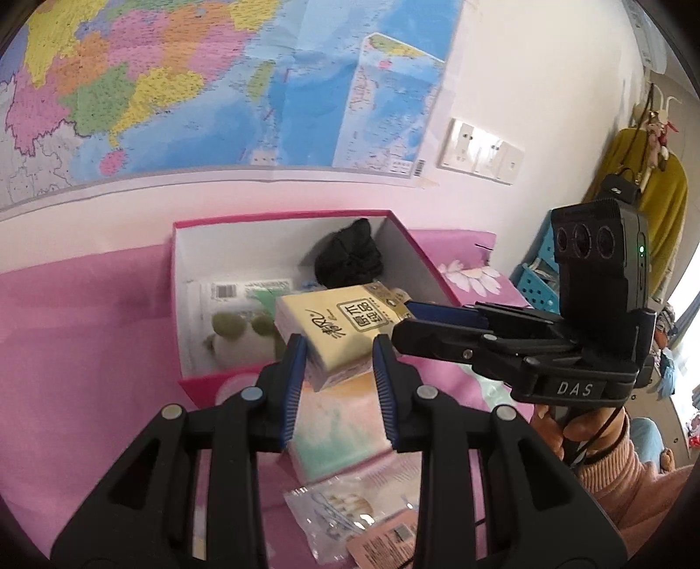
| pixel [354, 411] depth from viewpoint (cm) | 18.4 |
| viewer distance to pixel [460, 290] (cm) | 43.7 |
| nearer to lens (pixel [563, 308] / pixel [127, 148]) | pixel [563, 308] |
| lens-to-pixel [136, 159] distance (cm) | 20.8 |
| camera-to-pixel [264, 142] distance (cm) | 26.4 |
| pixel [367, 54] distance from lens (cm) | 23.2 |
